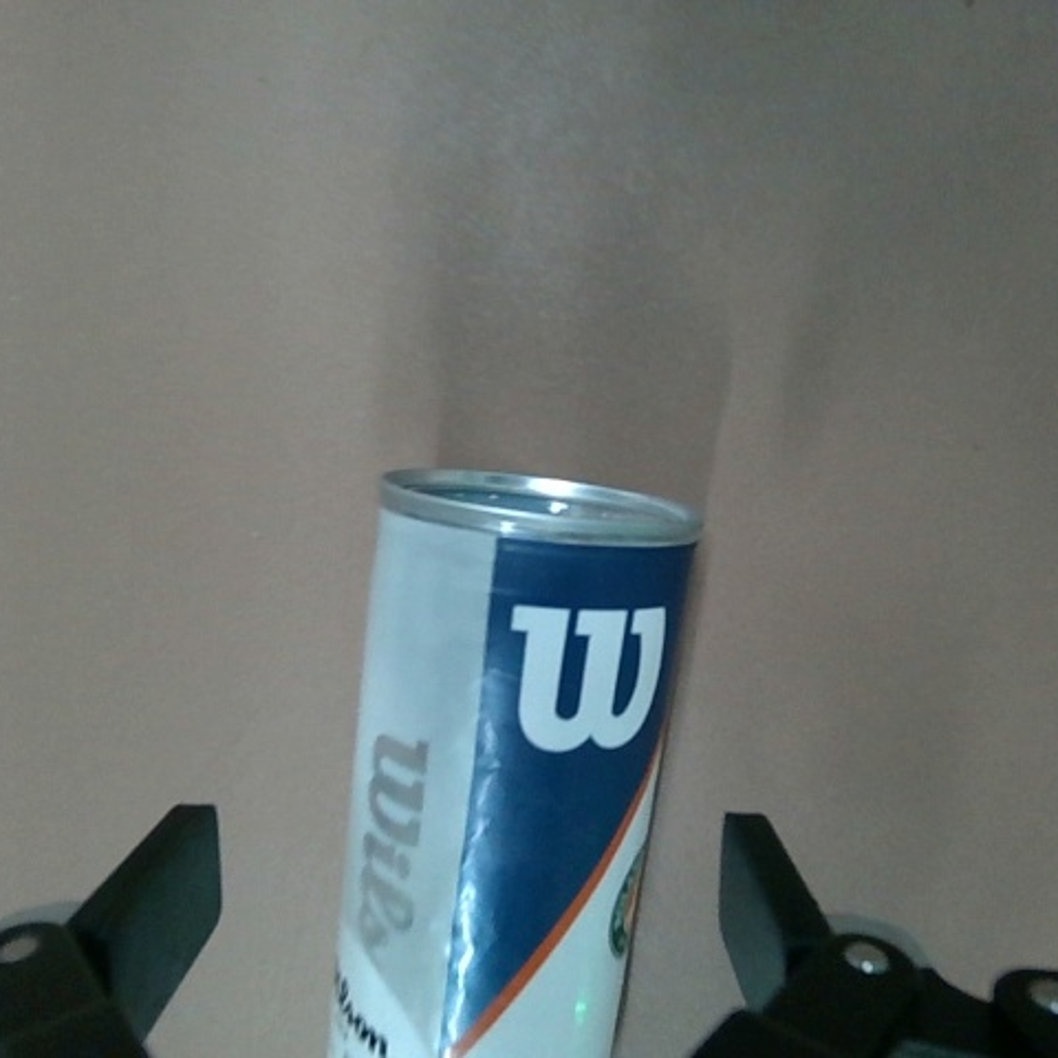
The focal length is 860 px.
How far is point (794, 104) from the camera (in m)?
0.215
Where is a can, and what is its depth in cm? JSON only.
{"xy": [519, 772], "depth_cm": 17.4}
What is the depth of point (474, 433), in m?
0.237
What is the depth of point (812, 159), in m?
0.217
